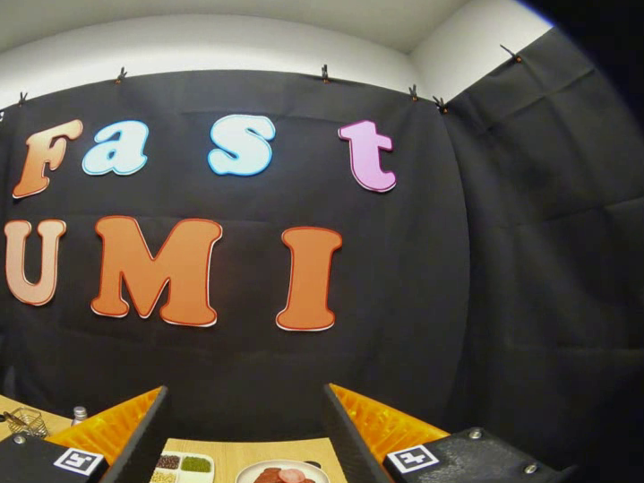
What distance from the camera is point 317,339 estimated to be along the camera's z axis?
74.6 cm

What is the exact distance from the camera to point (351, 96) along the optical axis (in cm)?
95.8

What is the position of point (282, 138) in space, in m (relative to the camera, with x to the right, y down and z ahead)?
(-0.105, -0.366, 0.853)

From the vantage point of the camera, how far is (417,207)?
0.909 metres

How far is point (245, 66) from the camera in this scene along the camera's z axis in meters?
0.976

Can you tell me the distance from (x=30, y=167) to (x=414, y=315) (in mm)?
1450

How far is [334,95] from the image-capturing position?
3.096 ft

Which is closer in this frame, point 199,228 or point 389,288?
point 199,228

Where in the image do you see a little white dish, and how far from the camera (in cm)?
(181, 470), 39.1 cm

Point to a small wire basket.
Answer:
[27, 421]

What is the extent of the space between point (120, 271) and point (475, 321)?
1.100 meters

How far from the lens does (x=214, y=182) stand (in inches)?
30.47

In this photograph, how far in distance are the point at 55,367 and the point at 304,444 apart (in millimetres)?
824

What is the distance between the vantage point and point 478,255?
2.920 feet

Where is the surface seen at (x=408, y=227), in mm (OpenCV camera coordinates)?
(271, -54, 885)

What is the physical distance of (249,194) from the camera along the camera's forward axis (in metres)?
0.788

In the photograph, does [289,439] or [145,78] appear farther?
[145,78]

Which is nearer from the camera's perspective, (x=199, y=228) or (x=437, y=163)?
(x=199, y=228)

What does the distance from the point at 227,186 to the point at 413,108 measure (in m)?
0.795
